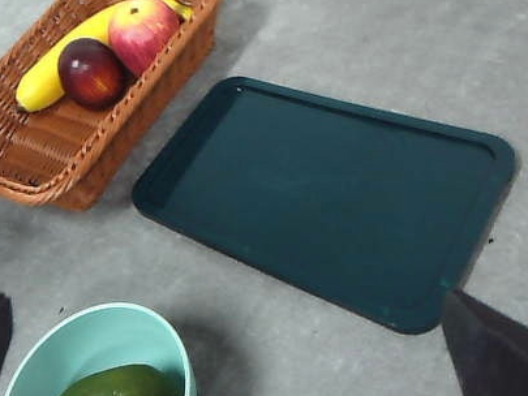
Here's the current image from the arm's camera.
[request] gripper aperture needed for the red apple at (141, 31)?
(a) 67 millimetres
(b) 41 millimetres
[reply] a
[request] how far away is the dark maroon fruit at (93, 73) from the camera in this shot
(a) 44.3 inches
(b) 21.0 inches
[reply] b
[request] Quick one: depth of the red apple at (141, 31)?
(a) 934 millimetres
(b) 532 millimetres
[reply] b
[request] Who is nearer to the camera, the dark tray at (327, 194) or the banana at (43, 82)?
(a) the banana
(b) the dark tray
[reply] b
